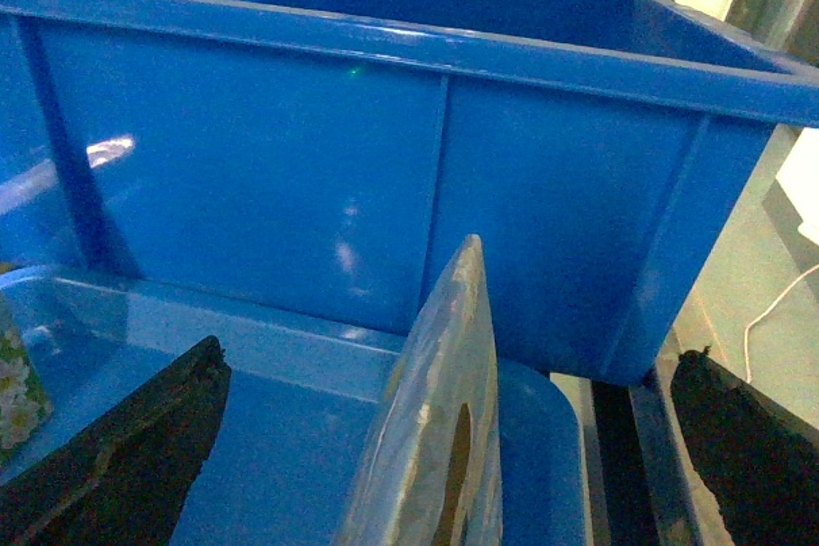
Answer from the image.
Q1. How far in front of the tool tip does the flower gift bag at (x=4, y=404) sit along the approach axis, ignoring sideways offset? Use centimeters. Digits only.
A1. 8.7

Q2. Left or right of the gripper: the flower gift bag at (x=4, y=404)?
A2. left

